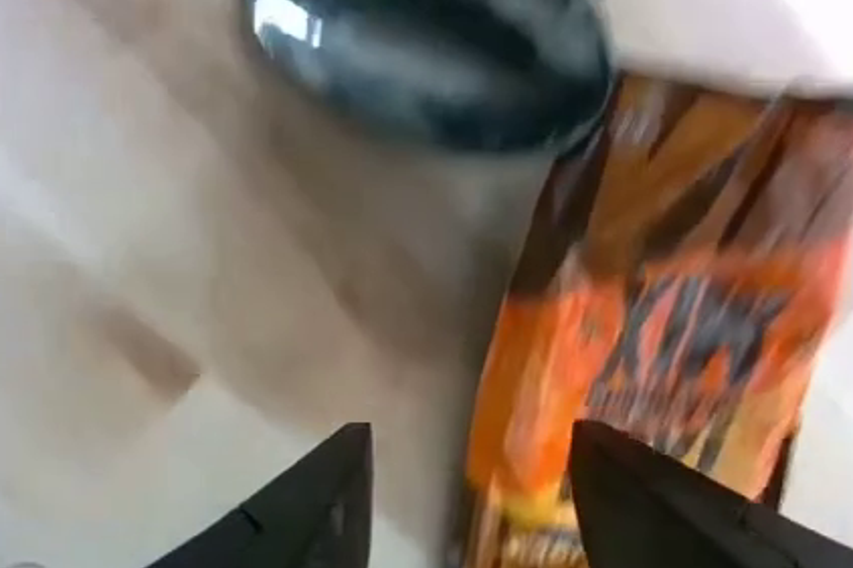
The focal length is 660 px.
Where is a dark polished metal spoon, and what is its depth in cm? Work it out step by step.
Pixel: (492, 65)
Endpoints: (281, 68), (609, 68)
Size in the image = 609 - 281 = 328 px
Real size ≈ 5.6 cm
Distance from the camera = focal length × real size / size in the image = 660 × 5.6 / 328 = 11.3 cm
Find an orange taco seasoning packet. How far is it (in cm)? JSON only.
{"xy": [666, 312], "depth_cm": 11.7}
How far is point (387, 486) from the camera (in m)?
0.14
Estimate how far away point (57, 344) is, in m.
0.12
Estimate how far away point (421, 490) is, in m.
0.14
